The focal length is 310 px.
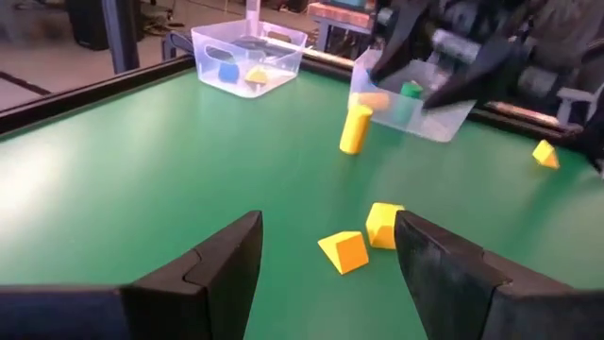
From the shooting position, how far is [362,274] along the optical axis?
26.5cm

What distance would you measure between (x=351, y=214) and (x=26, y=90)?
2807 millimetres

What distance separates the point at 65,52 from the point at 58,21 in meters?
1.014

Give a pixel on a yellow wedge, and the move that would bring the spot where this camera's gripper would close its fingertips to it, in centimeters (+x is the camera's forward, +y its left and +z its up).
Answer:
(343, 250), offset (15.3, -2.4, -4.7)

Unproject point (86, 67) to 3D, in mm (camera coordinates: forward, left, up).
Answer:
(2585, 1863, 904)

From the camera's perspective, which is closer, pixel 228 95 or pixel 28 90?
pixel 228 95

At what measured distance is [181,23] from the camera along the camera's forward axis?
369.4 cm

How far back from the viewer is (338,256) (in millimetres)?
259

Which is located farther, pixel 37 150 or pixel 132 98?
pixel 132 98

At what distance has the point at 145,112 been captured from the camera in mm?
431

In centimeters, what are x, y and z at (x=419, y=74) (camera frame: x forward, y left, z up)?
(58.1, -21.9, 18.9)

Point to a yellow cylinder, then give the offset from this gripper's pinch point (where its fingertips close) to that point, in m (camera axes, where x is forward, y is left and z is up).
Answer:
(356,129), offset (0.292, -0.058, 0.076)

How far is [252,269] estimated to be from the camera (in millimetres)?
90

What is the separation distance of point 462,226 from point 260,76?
0.370 meters

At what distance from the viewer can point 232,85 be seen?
0.515 m

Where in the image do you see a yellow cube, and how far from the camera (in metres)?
(384,225), 0.274 metres

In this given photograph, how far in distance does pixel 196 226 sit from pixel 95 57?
3.311 meters

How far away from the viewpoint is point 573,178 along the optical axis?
1.522 ft

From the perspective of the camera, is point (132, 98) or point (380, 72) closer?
point (380, 72)

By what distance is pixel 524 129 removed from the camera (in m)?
0.563
